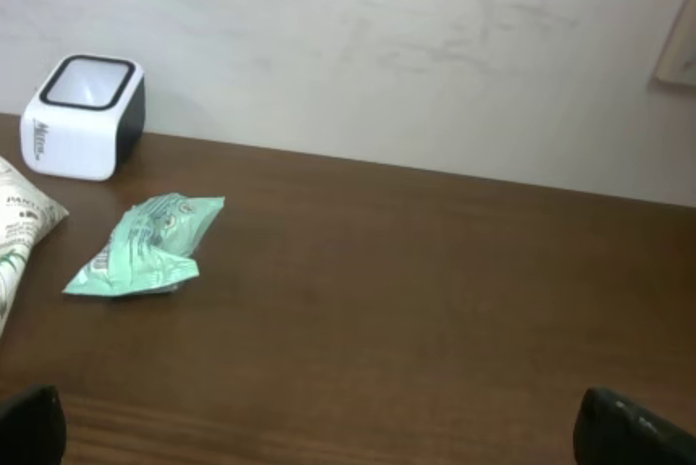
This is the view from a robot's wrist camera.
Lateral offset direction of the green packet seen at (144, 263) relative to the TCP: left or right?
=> left
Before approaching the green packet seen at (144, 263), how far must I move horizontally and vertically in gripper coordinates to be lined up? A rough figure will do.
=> left 0.12 meters, down 0.10 meters
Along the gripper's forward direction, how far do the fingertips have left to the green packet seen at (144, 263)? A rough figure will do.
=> 0.23 meters
